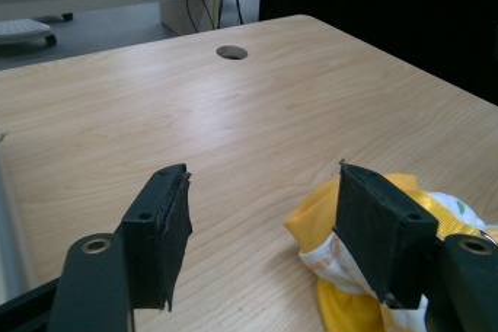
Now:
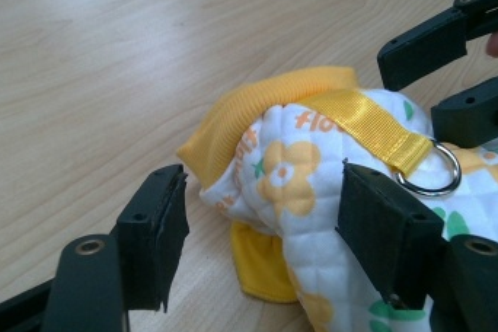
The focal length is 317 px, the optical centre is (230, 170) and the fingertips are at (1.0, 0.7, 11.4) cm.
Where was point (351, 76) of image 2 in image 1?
[415, 182]
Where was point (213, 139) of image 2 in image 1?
[319, 215]
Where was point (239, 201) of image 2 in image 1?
[334, 263]
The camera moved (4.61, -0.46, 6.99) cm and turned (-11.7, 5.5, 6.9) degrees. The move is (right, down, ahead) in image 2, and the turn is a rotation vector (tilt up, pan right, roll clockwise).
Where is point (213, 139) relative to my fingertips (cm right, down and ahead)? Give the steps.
Same point in image 1: (319, 215)
Lens distortion: small
With the camera's turn undone = (319, 215) rotated by (11.7, -5.5, -6.9) degrees = (287, 141)
Disparity in x = 287 - 213 = 74 px
Pixels from centre = 287 - 230 = 57 px
Depth = (focal length * move right - pixels from centre * move ahead) / disparity = (317 * 4.61 - 57 * 6.99) / 74 = (1461.37 - 398.43) / 74 = 1062.94 / 74 = 14.4 cm
Right of the camera = (x - centre x) * depth / focal length = (213 - 230) * 14.4 / 317 = -0.8 cm
Down from the camera = (y - centre y) * depth / focal length = (139 - 170) * 14.4 / 317 = -1.4 cm
Offset = (right, down, depth) - fingertips = (-0.8, -1.4, 14.4) - (1.0, 0.7, 11.4) = (-1.8, -2.1, 3.0) cm
Between the fingers? no
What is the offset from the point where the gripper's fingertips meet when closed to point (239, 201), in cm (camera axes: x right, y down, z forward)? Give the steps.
Same point in image 1: (334, 263)
Lens distortion: small
With the camera's turn undone = (334, 263) rotated by (11.7, -5.5, -6.9) degrees = (304, 184)
Disparity in x = 304 - 239 = 65 px
Pixels from centre = 304 - 230 = 74 px
Depth = (focal length * move right - pixels from centre * move ahead) / disparity = (317 * 4.61 - 74 * 6.99) / 65 = (1461.37 - 517.26) / 65 = 944.11 / 65 = 14.5 cm
Right of the camera = (x - centre x) * depth / focal length = (239 - 230) * 14.5 / 317 = 0.4 cm
Down from the camera = (y - centre y) * depth / focal length = (201 - 170) * 14.5 / 317 = 1.4 cm
Offset = (right, down, depth) - fingertips = (0.4, 1.4, 14.5) - (1.0, 0.7, 11.4) = (-0.6, 0.7, 3.1) cm
Between the fingers? no
